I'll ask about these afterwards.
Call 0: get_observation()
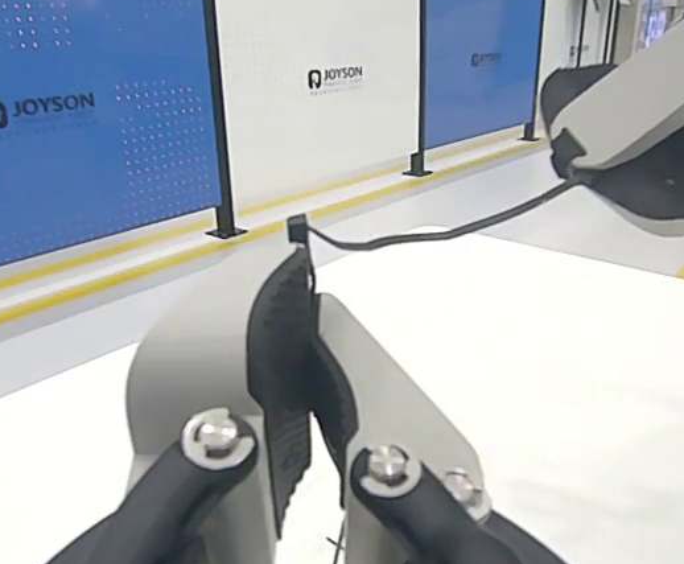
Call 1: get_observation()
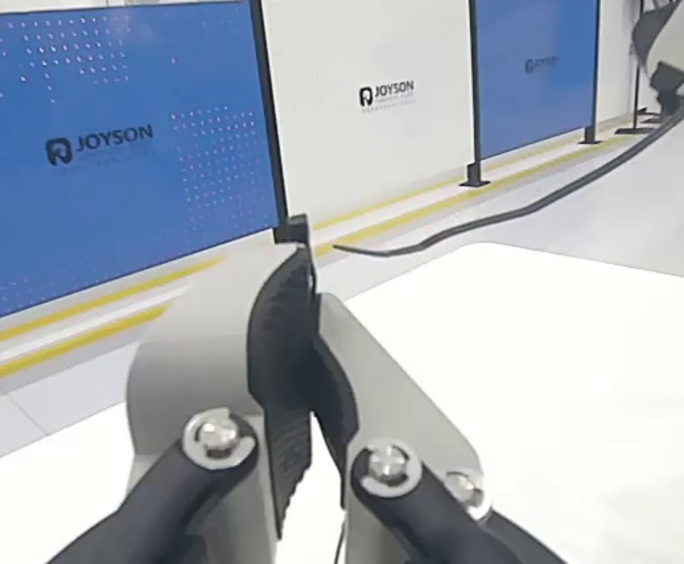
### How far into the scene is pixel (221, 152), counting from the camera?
The distance from the camera to pixel (221, 152) is 2.41 metres.

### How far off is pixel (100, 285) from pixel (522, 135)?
As the crow flies, pixel (522, 135) to pixel (100, 285) is 2.44 metres.

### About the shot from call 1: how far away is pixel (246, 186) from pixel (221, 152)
The direct distance between pixel (221, 152) and pixel (246, 186) works out to 0.18 metres.

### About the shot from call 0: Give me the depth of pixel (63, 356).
The depth of pixel (63, 356) is 1.73 metres.

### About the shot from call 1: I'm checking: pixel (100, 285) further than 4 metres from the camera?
no

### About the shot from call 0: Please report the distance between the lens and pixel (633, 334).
Pixel (633, 334) appears at a camera distance of 0.53 metres.

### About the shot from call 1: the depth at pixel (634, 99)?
Looking through the camera, pixel (634, 99) is about 4.12 metres away.

